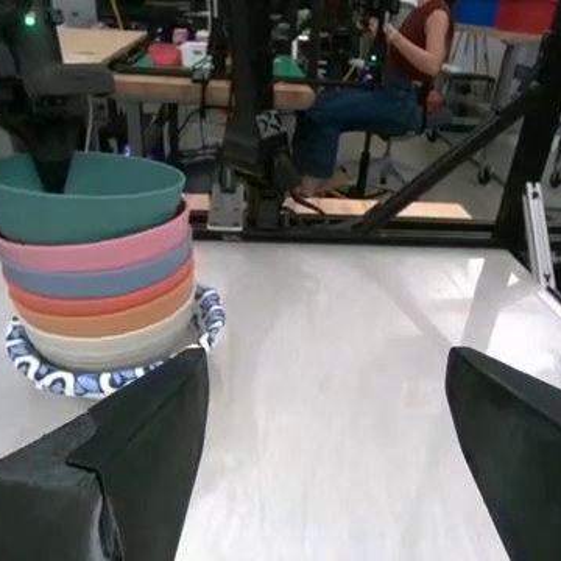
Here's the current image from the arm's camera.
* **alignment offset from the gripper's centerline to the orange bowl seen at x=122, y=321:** left by 14 cm / down by 11 cm
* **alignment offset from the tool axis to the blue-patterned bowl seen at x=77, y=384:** left by 18 cm / down by 16 cm
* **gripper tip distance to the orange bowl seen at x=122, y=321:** 32 cm
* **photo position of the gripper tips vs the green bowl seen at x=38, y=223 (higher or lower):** lower
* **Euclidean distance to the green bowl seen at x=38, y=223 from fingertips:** 31 cm
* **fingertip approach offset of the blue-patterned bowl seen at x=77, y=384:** 26 cm
